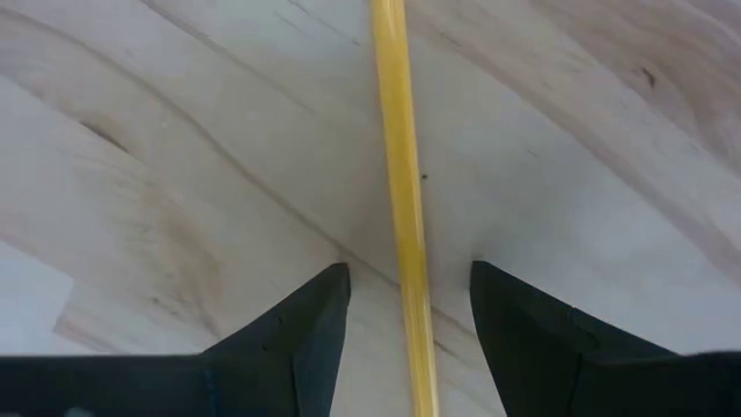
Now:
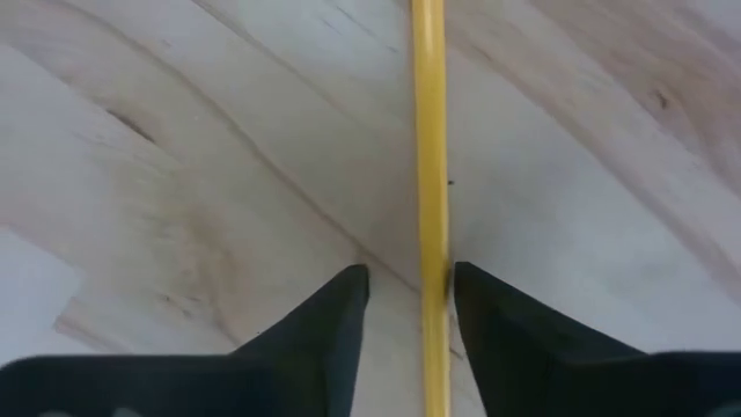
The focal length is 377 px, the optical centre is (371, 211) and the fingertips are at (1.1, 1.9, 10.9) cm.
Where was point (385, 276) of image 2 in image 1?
[366, 273]
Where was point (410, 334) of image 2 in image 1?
[393, 327]
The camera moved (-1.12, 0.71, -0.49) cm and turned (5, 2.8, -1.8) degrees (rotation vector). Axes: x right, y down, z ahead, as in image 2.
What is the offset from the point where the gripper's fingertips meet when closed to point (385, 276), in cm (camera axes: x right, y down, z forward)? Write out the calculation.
In image 1: (366, 273)
Lens distortion: small
Without the rotation = (366, 273) rotated by (-5, -2.8, 1.8) degrees = (345, 307)
Disparity in x = 345 - 385 = -40 px
Pixels from centre = 345 - 371 = -26 px
Depth = (focal length × move right - pixels from centre × move ahead) / disparity = (377 × (-1.12) - (-26) × (-0.49)) / (-40) = (-422.24 - 12.74) / (-40) = -434.98 / (-40) = 10.9 cm
Right of the camera = (x - centre x) × depth / focal length = (385 - 371) × 10.9 / 377 = 0.4 cm
Down from the camera = (y - centre y) × depth / focal length = (276 - 211) × 10.9 / 377 = 1.9 cm
From the fingertips = (right, down, depth) - fingertips = (0.4, 1.9, 10.9) - (1.1, 1.9, 10.9) = (-0.7, 0.0, 0.0) cm
Between the fingers? yes
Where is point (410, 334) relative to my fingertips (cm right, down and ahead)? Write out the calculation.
In image 1: (393, 327)
Lens distortion: small
Without the rotation = (393, 327) rotated by (-5, -2.8, 1.8) degrees = (371, 364)
Disparity in x = 371 - 410 = -39 px
Pixels from centre = 371 - 371 = 0 px
Depth = (focal length × move right - pixels from centre × move ahead) / disparity = (377 × (-1.12) - 0 × (-0.49)) / (-39) = (-422.24 - 0) / (-39) = -422.24 / (-39) = 10.8 cm
Right of the camera = (x - centre x) × depth / focal length = (410 - 371) × 10.8 / 377 = 1.1 cm
Down from the camera = (y - centre y) × depth / focal length = (334 - 211) × 10.8 / 377 = 3.5 cm
From the fingertips = (right, down, depth) - fingertips = (1.1, 3.5, 10.8) - (1.1, 1.9, 10.9) = (0.0, 1.6, -0.1) cm
Between the fingers? maybe
